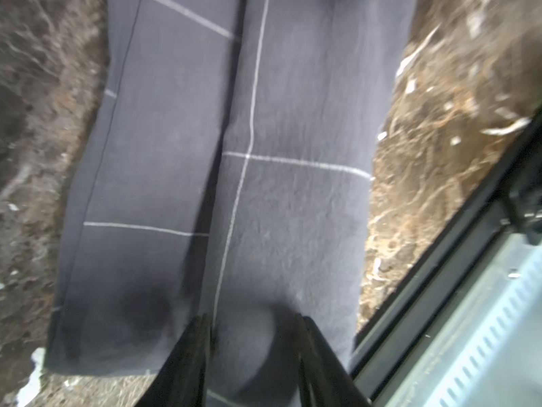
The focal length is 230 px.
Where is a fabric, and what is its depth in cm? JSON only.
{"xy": [248, 250], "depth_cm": 9.8}
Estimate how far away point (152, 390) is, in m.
0.060
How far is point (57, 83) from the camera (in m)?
0.100
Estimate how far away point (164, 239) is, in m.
0.116
